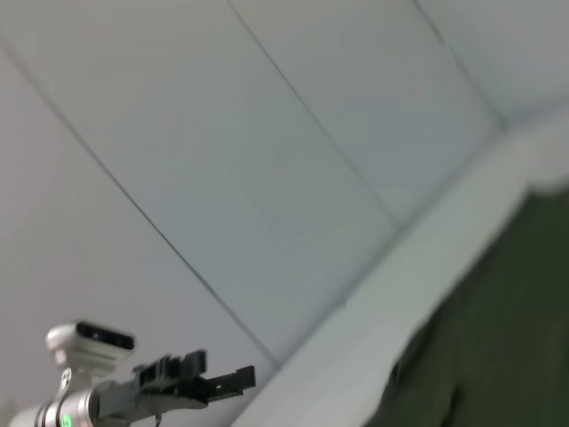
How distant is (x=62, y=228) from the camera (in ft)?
2.782

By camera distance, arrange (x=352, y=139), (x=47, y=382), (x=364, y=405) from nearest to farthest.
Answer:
(x=364, y=405), (x=47, y=382), (x=352, y=139)

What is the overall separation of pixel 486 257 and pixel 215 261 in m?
0.446

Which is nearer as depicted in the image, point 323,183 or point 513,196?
point 513,196

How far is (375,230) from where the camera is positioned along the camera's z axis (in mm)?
1087

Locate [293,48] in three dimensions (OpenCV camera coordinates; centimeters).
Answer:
(0.8, -33.2, 107.8)

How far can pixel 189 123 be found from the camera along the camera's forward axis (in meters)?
0.960

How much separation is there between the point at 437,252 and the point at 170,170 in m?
0.475

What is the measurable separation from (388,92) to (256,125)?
325mm

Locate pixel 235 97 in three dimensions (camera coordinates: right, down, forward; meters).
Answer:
(-0.102, -0.220, 1.005)

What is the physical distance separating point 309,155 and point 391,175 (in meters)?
0.192

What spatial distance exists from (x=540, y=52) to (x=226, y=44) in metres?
0.616

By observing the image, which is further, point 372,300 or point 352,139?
point 352,139

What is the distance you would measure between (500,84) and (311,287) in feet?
2.052

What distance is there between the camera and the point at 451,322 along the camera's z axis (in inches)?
25.66

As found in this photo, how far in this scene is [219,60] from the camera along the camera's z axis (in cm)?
100.5

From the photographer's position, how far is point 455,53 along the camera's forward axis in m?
1.228

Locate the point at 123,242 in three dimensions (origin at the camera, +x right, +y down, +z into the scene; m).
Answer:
(-0.272, 0.044, 0.881)

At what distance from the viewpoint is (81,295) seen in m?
0.846

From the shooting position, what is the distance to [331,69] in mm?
1107

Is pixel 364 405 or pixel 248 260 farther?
pixel 248 260

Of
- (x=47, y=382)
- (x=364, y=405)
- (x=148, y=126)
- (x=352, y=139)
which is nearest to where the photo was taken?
(x=364, y=405)

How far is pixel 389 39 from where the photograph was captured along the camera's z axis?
1.180 m
